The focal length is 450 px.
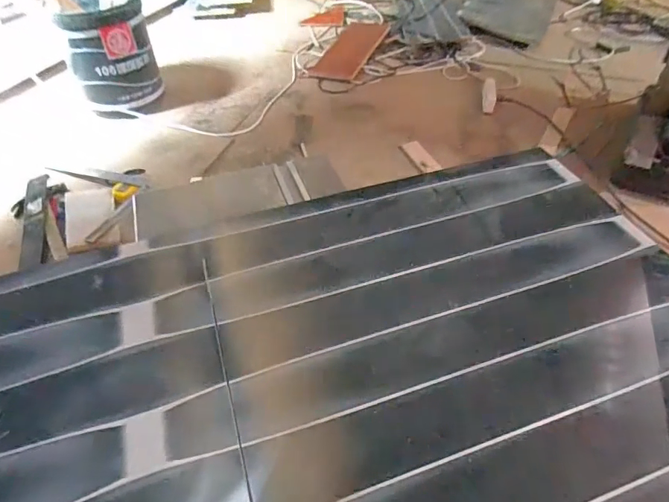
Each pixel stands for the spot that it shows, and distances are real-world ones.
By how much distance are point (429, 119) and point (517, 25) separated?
2.309 feet

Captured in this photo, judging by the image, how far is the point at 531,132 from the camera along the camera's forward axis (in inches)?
49.59

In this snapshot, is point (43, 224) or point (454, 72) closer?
point (43, 224)

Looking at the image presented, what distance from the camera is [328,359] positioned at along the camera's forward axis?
45.5 centimetres

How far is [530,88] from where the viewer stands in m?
1.436

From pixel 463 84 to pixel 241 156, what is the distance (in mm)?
748

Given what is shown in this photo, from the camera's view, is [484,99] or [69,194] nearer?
[69,194]

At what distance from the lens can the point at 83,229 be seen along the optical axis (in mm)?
965

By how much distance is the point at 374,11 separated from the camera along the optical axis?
6.104ft

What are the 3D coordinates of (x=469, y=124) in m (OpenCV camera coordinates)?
(0.383, -0.358, 1.287)

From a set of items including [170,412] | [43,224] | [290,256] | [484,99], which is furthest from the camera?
[484,99]

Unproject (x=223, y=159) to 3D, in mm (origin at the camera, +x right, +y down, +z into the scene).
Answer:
(-291, -240, 1192)

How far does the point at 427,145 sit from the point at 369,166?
0.172 meters

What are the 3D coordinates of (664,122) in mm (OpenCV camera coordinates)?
(694, -270, 955)

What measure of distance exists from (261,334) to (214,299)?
0.070 metres

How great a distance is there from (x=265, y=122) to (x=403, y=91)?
0.435 metres

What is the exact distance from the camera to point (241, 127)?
51.38 inches

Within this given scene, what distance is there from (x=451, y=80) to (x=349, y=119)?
1.266 ft

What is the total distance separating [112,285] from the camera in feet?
1.747

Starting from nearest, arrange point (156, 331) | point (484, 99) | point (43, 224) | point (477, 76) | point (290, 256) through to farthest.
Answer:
1. point (156, 331)
2. point (290, 256)
3. point (43, 224)
4. point (484, 99)
5. point (477, 76)

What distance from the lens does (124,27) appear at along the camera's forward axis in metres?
1.201

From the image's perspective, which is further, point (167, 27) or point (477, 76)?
point (167, 27)

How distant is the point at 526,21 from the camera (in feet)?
5.479
